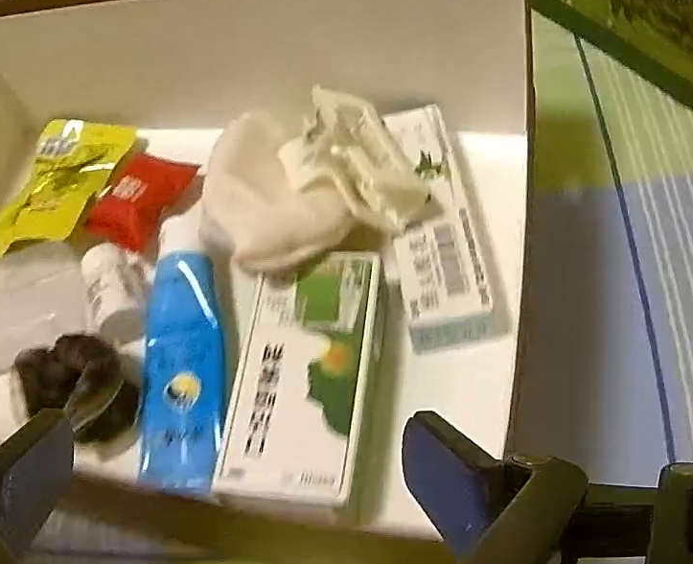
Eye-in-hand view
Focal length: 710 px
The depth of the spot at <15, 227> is 385 mm.
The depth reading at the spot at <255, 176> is 325 mm.
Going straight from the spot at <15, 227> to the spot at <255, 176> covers 162 mm.
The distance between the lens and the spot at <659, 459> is 283 mm.
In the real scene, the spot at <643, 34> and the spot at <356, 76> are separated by 171 mm, point to point.
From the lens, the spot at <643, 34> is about 371 mm away.
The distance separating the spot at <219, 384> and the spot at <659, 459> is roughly 201 mm.
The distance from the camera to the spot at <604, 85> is 399 mm.
